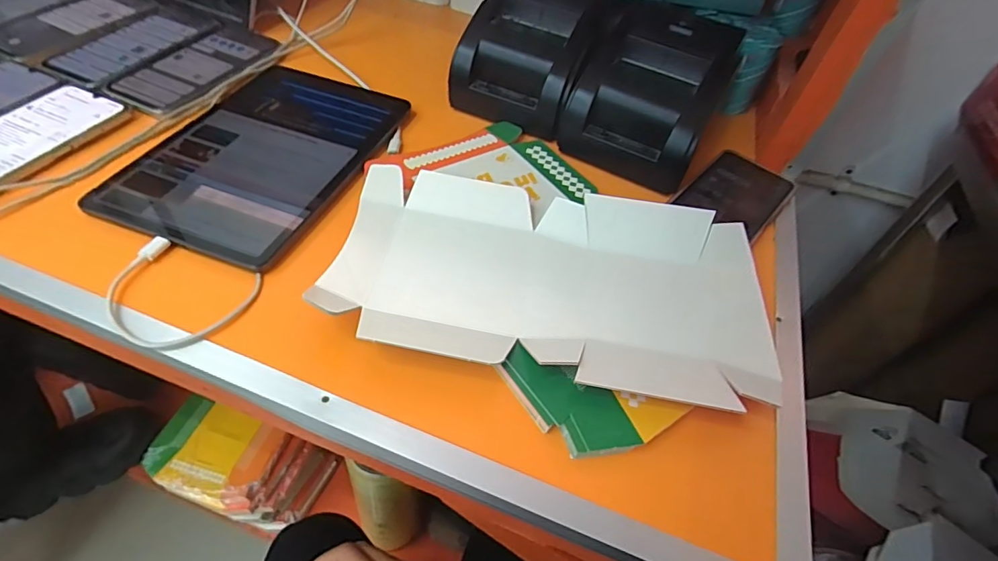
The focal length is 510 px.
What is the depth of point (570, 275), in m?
0.365
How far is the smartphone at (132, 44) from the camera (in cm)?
54.0
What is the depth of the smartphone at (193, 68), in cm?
53.1
